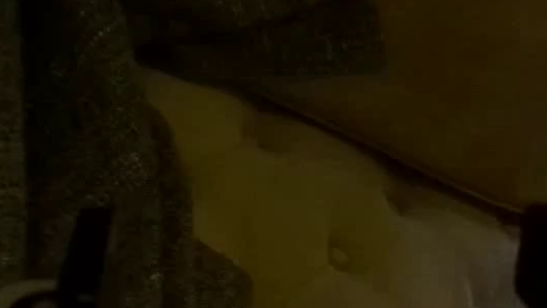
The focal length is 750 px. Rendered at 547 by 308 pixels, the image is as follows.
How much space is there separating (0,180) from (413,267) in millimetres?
382

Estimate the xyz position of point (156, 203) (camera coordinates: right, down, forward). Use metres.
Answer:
(-0.072, 0.031, 0.460)

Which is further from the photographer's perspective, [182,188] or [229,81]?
[229,81]

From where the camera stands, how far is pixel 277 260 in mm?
580

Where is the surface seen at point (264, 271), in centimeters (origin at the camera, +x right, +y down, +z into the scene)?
(-0.8, 8.8, 56.8)

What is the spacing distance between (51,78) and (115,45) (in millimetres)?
46

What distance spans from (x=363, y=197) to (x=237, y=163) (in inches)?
4.99

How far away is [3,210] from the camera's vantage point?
387mm

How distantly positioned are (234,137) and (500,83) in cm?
23.9

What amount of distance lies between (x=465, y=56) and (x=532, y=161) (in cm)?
13.0

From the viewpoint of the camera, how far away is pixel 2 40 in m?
0.422

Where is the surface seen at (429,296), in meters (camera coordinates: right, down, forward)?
(0.126, 0.117, 0.643)

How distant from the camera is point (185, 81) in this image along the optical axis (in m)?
0.631

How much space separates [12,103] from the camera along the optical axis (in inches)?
16.08

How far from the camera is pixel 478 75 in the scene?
0.678 metres

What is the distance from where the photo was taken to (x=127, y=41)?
0.480 m

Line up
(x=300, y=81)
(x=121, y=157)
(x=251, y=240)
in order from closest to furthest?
(x=121, y=157)
(x=251, y=240)
(x=300, y=81)

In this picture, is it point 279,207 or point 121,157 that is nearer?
point 121,157

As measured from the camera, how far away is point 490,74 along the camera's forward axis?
26.74 inches

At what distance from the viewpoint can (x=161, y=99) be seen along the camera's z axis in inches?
23.86

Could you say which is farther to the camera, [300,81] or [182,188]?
[300,81]

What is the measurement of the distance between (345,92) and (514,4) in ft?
0.509

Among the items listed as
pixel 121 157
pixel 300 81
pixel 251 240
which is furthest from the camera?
pixel 300 81
